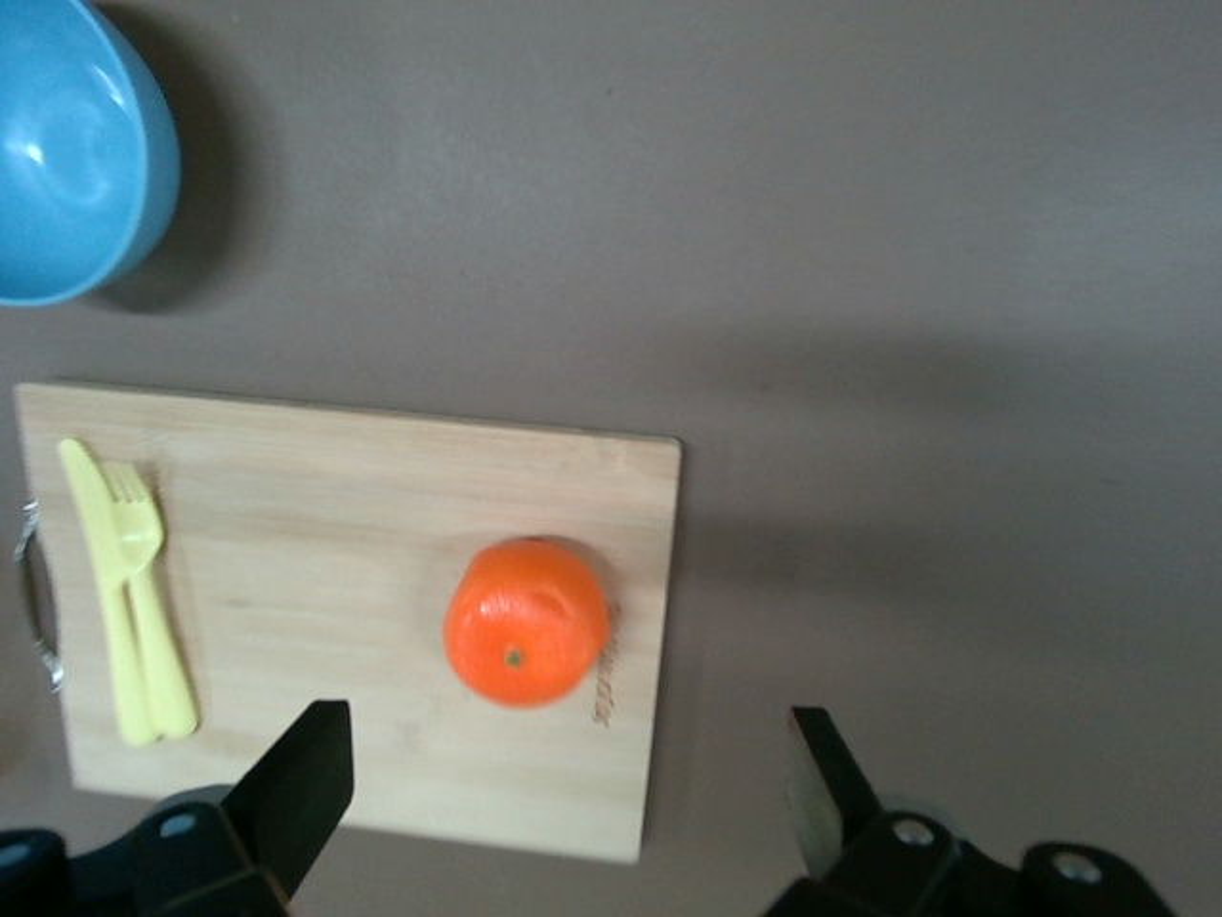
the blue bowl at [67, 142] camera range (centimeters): 33.0
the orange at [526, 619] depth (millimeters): 312
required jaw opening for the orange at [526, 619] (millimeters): 69
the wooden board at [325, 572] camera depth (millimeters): 376
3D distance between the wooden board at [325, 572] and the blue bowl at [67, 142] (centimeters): 22.7
